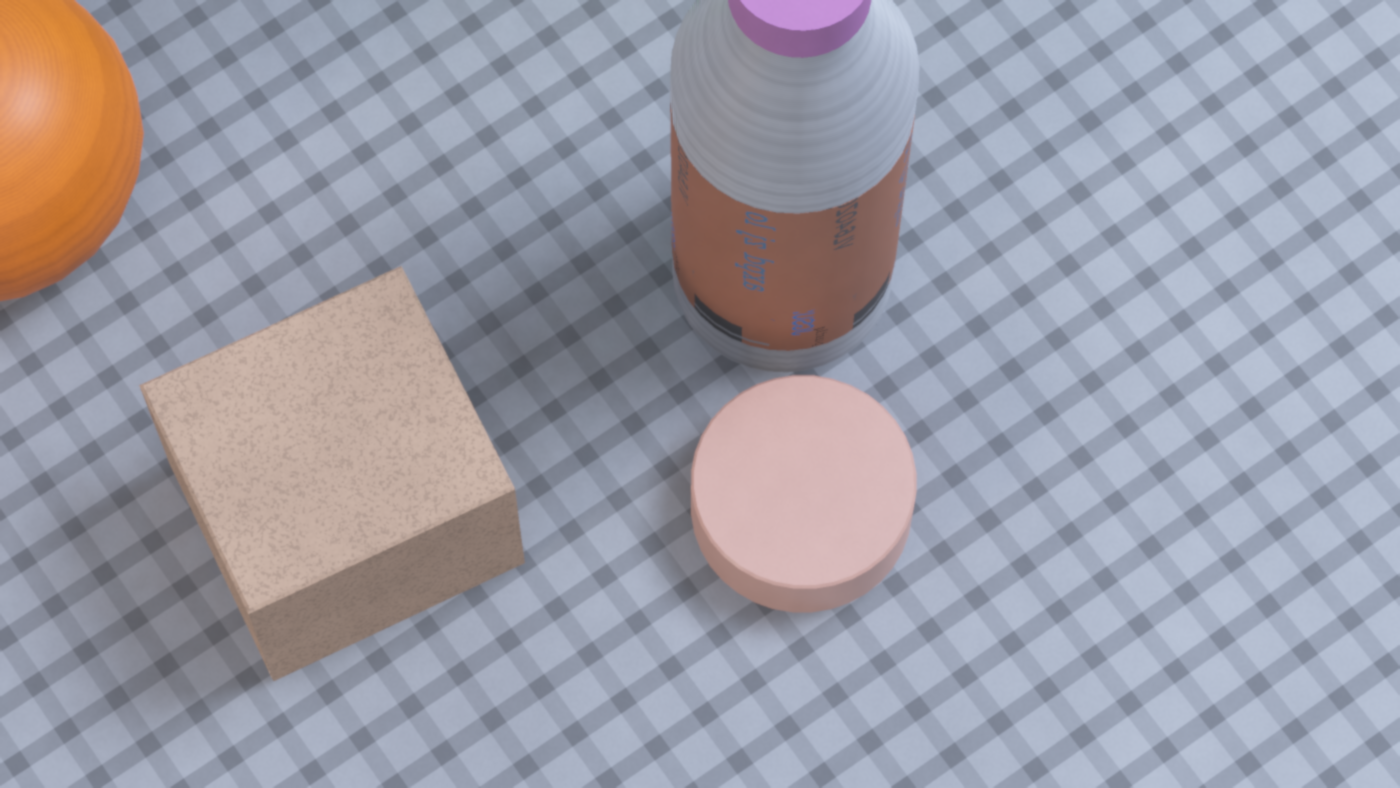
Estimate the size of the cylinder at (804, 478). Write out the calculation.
Physical span ≈ 5.6 cm
Endpoints: (804, 375), (804, 611)
Span in pixels = 611 - 375 = 236 px
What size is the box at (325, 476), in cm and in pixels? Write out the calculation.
Physical span ≈ 6.7 cm
Endpoints: (203, 534), (473, 407)
Span in pixels = √((473 - 203)² + (534 - 407)²) = 298 px
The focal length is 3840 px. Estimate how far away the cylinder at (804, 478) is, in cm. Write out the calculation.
Depth = focal length × physical span / span in pixels = 3840 × 5.6 / 236 = 91.1 cm
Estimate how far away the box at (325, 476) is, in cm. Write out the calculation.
Depth = focal length × physical span / span in pixels = 3840 × 6.7 / 298 = 86.3 cm
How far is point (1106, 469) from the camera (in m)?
0.919
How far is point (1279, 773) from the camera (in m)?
0.893
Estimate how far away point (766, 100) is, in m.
0.802
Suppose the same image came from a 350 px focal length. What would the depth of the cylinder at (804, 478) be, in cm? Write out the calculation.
Depth = focal length × physical span / span in pixels = 350 × 5.6 / 236 = 8.3 cm
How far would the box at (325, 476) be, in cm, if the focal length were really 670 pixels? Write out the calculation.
Depth = focal length × physical span / span in pixels = 670 × 6.7 / 298 = 15.1 cm
